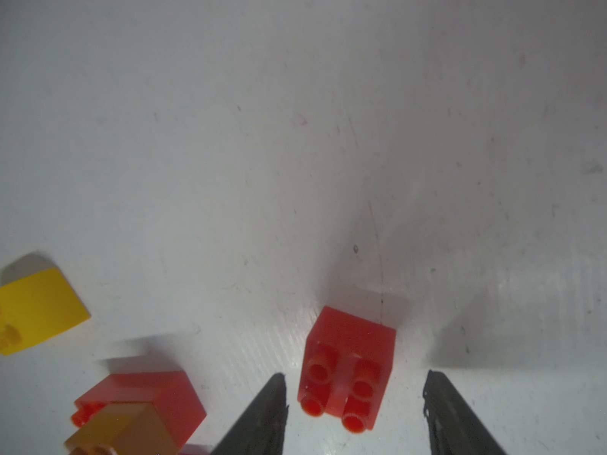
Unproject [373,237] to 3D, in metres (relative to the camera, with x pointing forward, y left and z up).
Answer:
(0.085, -0.025, -0.003)

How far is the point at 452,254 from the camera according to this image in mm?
78

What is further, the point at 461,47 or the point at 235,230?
the point at 235,230

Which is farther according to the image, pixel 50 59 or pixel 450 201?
pixel 50 59

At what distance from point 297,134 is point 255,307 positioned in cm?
7.1

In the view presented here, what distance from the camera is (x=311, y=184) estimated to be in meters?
0.088

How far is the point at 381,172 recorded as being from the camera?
0.257 ft

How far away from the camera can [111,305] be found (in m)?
0.148

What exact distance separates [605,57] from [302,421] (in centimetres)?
16.9

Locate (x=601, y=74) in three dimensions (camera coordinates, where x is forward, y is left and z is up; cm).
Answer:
(5.5, -7.4, 3.6)

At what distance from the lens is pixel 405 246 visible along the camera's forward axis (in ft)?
0.272

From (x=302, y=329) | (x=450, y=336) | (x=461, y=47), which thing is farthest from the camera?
(x=302, y=329)

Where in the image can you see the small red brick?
(349, 366)

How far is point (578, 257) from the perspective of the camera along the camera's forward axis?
66 mm

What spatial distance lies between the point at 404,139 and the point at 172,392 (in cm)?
15.7

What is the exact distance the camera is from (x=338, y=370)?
8.7 centimetres

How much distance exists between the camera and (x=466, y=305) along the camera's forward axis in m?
0.081

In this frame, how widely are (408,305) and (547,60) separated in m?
0.077
